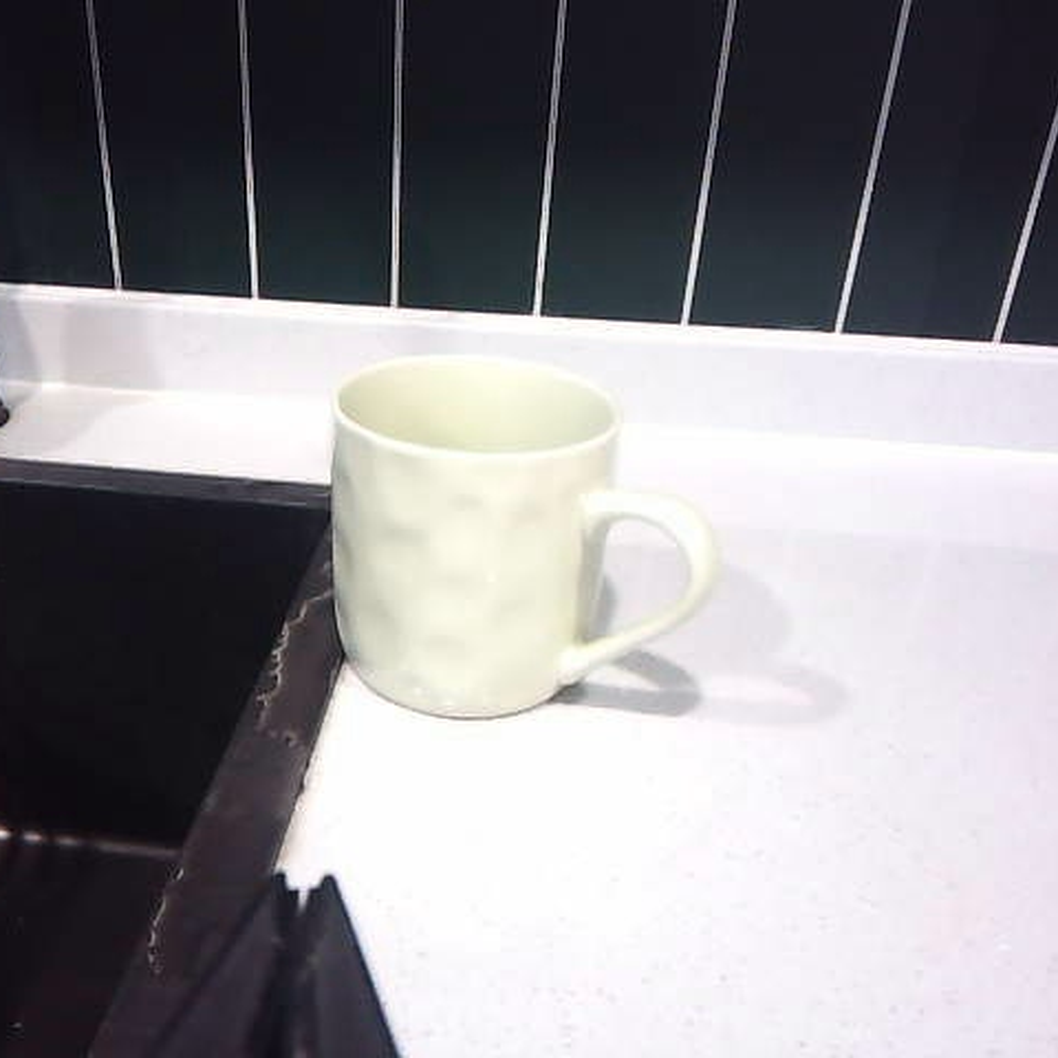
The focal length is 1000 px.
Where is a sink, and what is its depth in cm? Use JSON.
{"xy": [23, 664], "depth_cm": 48.8}
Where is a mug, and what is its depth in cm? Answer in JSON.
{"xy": [477, 541], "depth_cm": 27.7}
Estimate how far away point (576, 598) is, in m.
0.300
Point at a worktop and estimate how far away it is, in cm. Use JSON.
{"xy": [836, 818], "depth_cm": 27.8}
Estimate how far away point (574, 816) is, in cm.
27.6
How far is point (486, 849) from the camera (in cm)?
26.5
